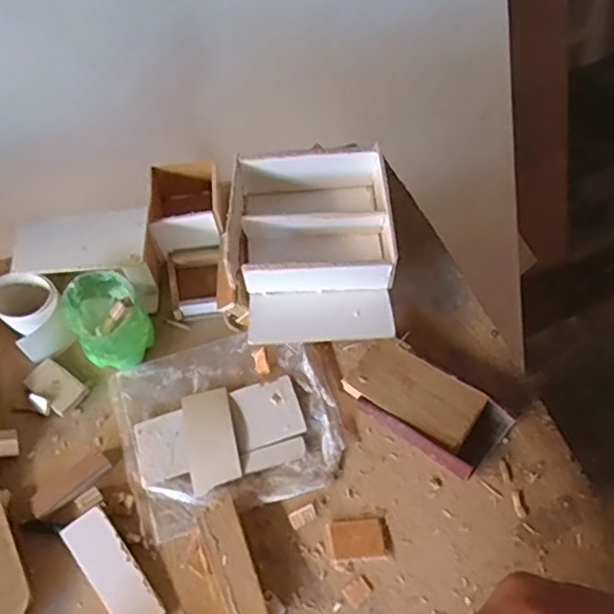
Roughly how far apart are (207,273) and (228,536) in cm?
23.5

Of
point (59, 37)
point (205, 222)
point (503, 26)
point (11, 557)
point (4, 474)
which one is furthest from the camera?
point (503, 26)

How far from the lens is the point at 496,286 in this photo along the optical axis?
143.8 cm

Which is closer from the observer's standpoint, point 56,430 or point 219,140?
point 56,430

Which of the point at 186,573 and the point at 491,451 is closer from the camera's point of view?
the point at 186,573

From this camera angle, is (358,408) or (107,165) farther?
(107,165)

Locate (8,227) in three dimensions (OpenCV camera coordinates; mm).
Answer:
(-500, -133, 1023)

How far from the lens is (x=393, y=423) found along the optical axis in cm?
48.1

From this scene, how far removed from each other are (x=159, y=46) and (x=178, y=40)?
0.029 meters

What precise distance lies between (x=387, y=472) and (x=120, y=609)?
21.6 centimetres

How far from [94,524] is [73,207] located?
0.706m

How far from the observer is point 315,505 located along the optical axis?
46.2cm

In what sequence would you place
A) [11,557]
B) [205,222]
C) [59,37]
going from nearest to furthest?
[11,557]
[205,222]
[59,37]

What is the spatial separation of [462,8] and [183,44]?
548 mm

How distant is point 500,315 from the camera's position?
1481mm

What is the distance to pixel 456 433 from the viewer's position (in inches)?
18.60

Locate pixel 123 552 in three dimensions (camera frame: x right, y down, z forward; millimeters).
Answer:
(-132, 177, 439)

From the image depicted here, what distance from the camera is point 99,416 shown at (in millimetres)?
503

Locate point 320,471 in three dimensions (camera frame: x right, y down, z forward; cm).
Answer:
(1.1, 12.8, 47.6)

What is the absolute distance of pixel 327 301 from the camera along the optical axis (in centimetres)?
51.9

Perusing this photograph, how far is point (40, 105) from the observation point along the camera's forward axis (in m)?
0.959

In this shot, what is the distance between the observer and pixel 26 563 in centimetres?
44.0

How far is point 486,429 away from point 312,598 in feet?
0.614
